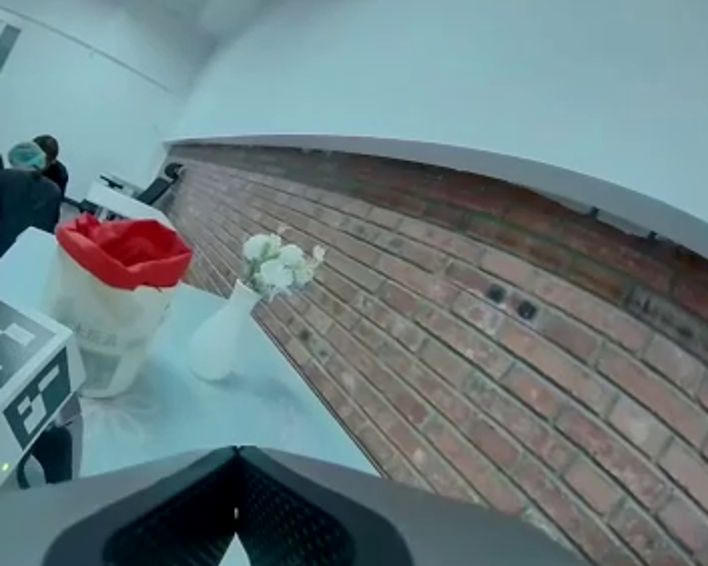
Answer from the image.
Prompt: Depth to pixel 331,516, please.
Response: about 6.7 centimetres

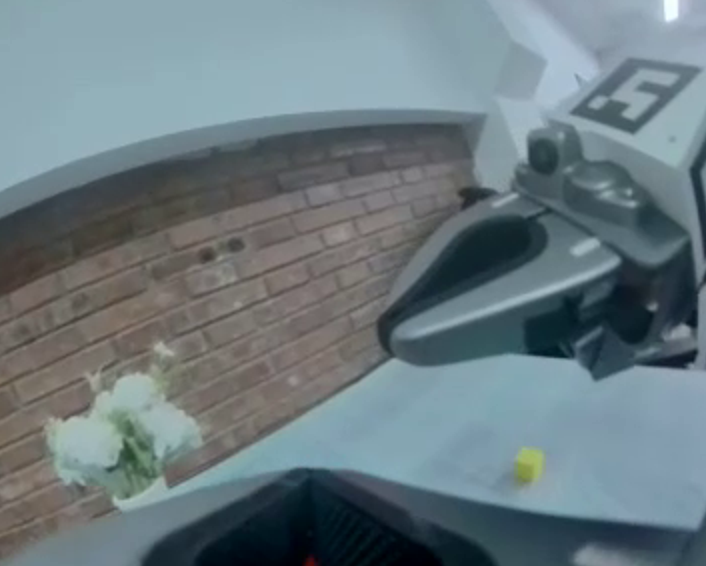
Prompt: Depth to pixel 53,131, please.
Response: about 36.2 centimetres

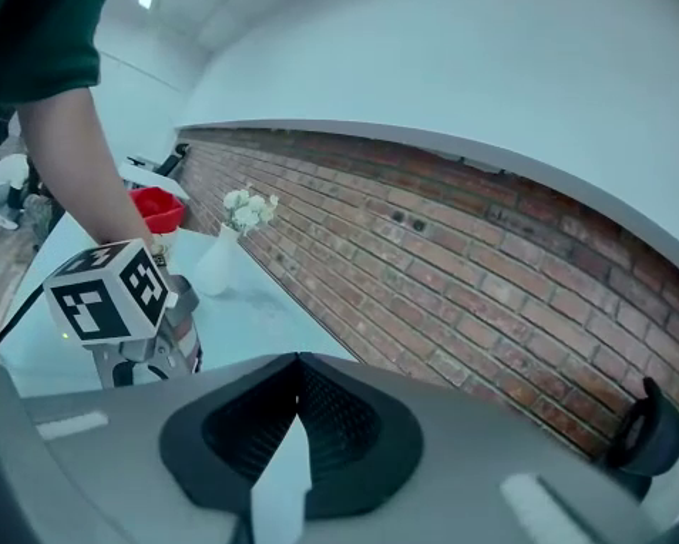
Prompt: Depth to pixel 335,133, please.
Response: about 79.6 centimetres

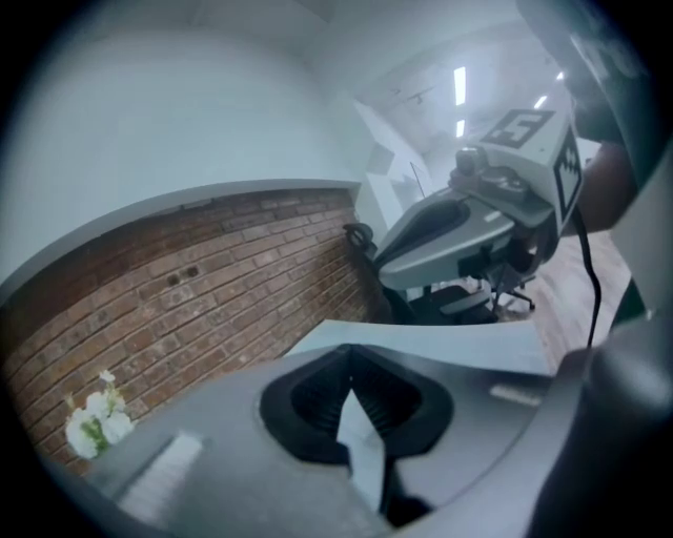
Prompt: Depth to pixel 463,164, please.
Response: about 10.3 centimetres

